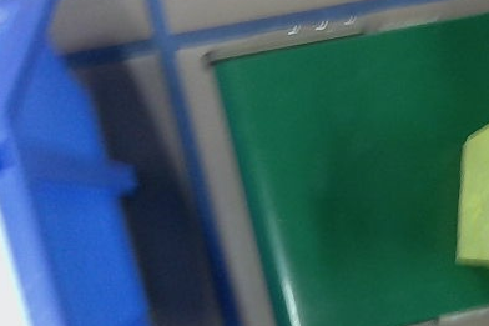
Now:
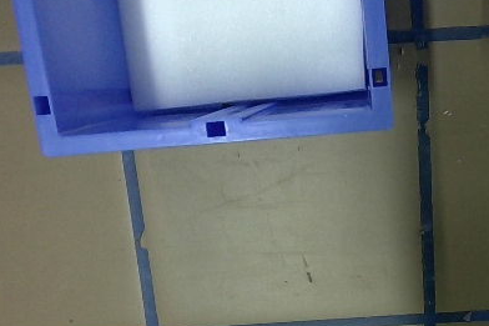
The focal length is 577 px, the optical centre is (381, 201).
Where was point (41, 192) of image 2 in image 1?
out of view
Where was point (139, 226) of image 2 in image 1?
out of view
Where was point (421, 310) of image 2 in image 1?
out of view
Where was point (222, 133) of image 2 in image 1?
out of view
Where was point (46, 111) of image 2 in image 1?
out of view
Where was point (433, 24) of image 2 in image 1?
out of view
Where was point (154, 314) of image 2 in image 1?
out of view
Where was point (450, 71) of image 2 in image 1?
out of view
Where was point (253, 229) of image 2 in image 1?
out of view
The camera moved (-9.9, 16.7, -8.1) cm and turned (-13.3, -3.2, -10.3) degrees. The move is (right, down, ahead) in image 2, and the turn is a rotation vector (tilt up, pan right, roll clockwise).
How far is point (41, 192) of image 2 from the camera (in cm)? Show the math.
In image 1: out of view, so can't triangulate
Depth ≈ 47.9 cm
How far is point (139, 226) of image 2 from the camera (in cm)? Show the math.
In image 1: out of view, so can't triangulate
Depth ≈ 48.6 cm
